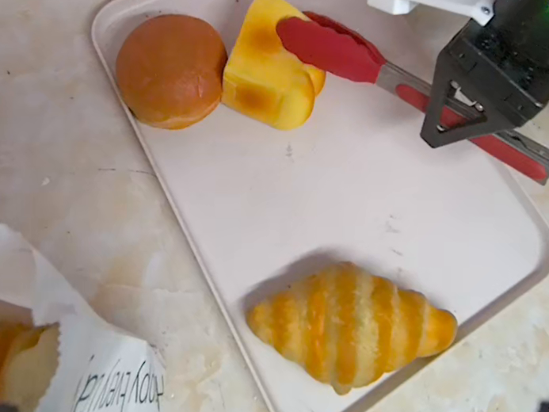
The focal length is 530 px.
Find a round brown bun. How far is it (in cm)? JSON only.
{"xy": [173, 56], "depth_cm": 42.9}
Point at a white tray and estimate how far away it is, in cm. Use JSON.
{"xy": [284, 201], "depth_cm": 43.9}
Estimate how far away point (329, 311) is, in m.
0.37
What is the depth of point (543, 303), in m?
0.43
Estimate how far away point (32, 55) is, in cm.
46.9
